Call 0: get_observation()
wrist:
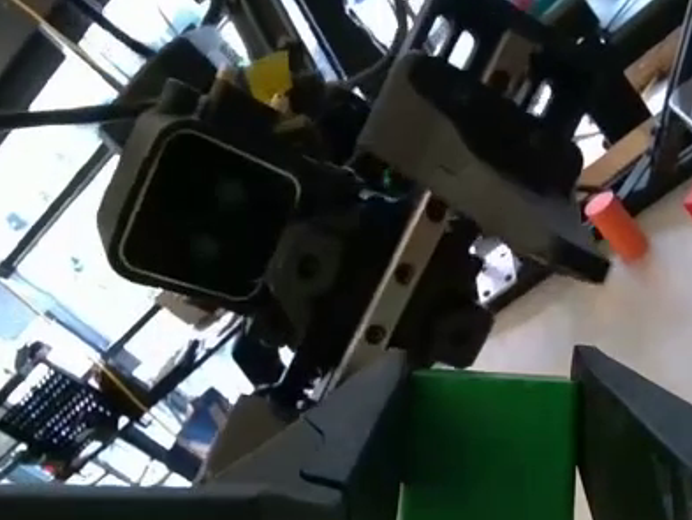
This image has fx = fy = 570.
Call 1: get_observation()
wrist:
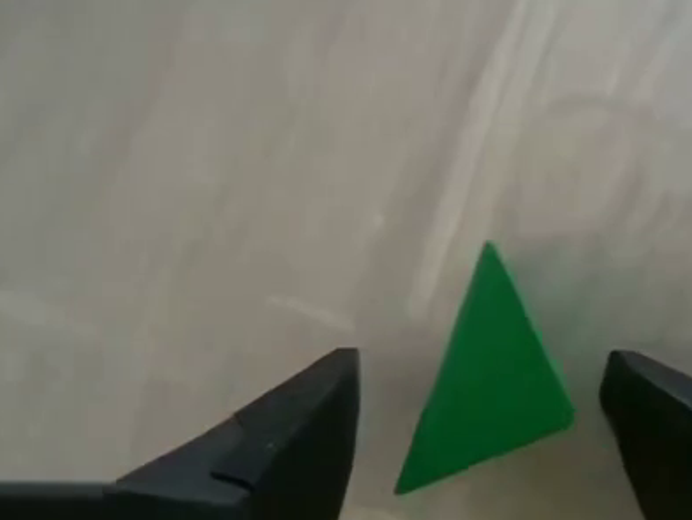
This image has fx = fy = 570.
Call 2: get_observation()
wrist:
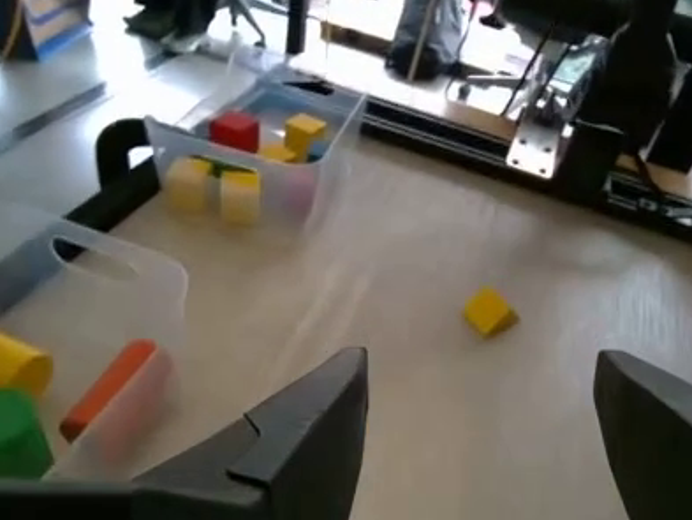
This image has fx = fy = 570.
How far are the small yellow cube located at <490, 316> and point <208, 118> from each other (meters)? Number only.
0.308
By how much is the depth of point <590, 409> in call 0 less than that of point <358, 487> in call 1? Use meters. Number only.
0.033
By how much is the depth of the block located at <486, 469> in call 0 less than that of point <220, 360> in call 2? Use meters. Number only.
0.291
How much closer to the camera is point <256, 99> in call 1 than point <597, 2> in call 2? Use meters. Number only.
0.658
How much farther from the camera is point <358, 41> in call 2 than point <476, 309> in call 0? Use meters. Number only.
2.621
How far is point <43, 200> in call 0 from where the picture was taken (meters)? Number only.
3.410
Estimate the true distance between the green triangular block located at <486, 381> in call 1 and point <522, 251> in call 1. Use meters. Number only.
0.032
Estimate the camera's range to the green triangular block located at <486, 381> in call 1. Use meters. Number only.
0.088
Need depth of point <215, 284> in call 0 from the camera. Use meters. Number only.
0.173
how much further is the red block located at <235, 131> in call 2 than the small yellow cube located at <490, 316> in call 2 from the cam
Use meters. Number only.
0.064
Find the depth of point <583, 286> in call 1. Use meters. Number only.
0.105
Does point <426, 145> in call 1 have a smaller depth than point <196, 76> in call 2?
Yes.
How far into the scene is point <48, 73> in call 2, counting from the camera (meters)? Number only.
2.477
